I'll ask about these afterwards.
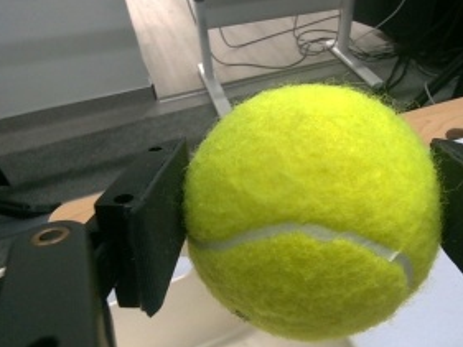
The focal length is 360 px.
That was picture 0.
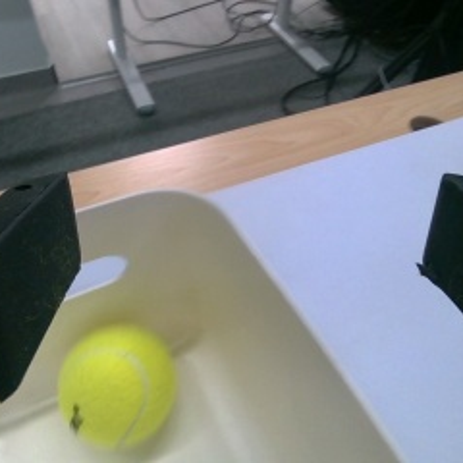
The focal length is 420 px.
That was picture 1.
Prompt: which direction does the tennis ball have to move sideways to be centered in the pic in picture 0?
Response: left

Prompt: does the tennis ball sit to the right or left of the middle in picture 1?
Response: left

